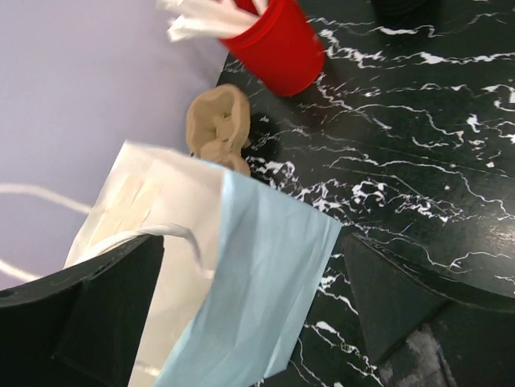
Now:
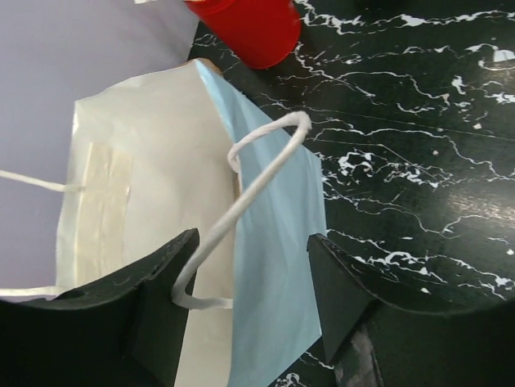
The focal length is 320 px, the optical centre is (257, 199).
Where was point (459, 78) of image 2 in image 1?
[474, 116]
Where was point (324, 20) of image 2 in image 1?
[346, 53]
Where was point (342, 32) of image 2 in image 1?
[363, 65]
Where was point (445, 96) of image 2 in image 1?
[459, 133]
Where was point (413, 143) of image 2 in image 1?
[425, 177]
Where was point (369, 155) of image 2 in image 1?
[381, 185]
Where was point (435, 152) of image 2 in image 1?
[446, 187]
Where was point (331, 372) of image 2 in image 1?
on the gripper
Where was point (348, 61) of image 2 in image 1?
[367, 94]
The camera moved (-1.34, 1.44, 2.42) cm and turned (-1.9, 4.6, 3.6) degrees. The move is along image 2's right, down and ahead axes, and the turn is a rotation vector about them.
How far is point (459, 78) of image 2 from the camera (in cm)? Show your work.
Match in image 1: (474, 116)
Lens distortion: small
Without the rotation = (474, 116) rotated by (1.9, -4.6, -3.6) degrees = (435, 97)
Parallax in x = 435 − 459 = -24 px
Pixels from centre = 435 − 257 = 178 px
Depth = (focal length × move right − pixels from centre × move ahead) ÷ parallax = (320 × (-1.34) − 178 × 2.42) ÷ (-24) = (-428.8 − 430.76) ÷ (-24) = -859.56 ÷ (-24) = 35.8 cm
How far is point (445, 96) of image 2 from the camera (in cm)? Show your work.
Match in image 1: (459, 133)
Lens distortion: small
Without the rotation = (459, 133) rotated by (1.9, -4.6, -3.6) degrees = (422, 114)
Parallax in x = 422 − 445 = -23 px
Pixels from centre = 422 − 257 = 165 px
Depth = (focal length × move right − pixels from centre × move ahead) ÷ parallax = (320 × (-1.34) − 165 × 2.42) ÷ (-23) = (-428.8 − 399.3) ÷ (-23) = -828.1 ÷ (-23) = 36.0 cm
